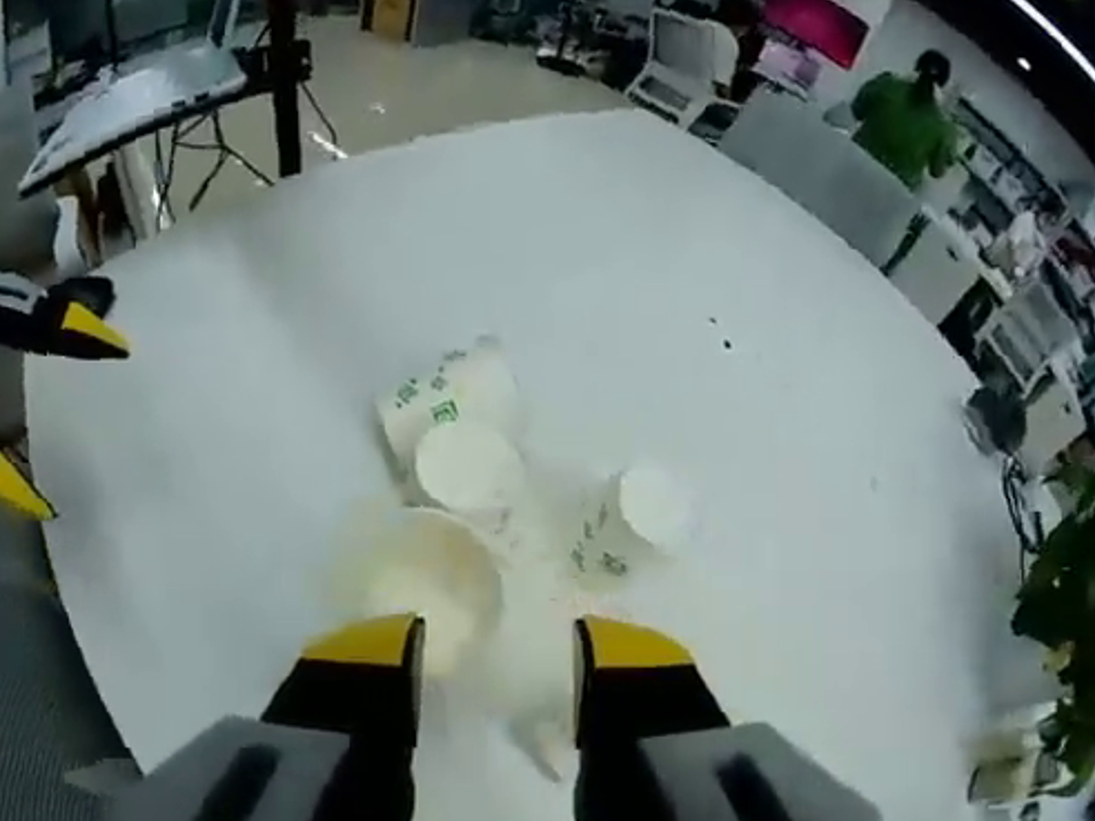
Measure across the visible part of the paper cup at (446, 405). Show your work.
Physical size ≈ 8.3 cm
Opposite edges: (384, 426), (515, 382)
Size in the image = √((515 − 384)² + (426 − 382)²) = 138 px
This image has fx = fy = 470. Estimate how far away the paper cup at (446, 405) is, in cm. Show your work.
Distance = focal length × physical size / size in the image = 470 × 8.3 / 138 = 28.3 cm
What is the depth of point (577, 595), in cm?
27.1
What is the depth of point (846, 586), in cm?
29.0
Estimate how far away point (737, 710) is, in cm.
22.8
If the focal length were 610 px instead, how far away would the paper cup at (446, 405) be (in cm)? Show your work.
Distance = focal length × physical size / size in the image = 610 × 8.3 / 138 = 36.7 cm
